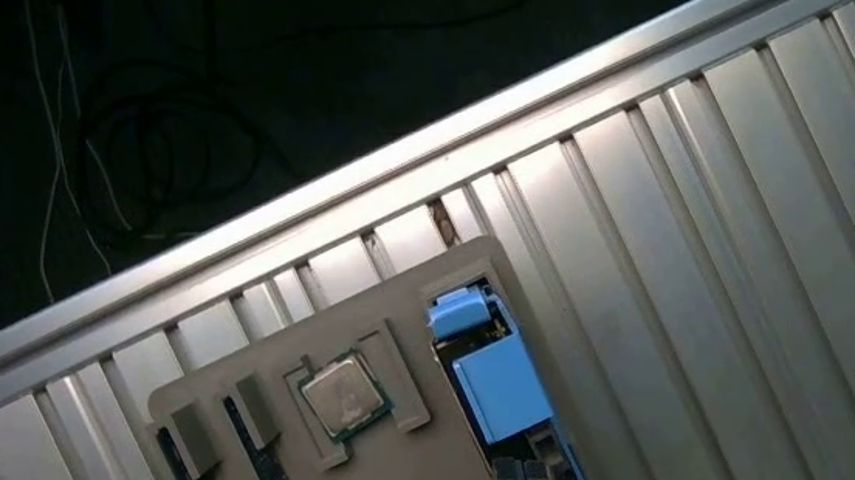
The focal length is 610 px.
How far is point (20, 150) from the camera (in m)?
1.16
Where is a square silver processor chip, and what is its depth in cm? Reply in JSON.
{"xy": [346, 398], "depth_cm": 31.4}
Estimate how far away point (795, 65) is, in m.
0.34
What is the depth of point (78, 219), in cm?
115.6
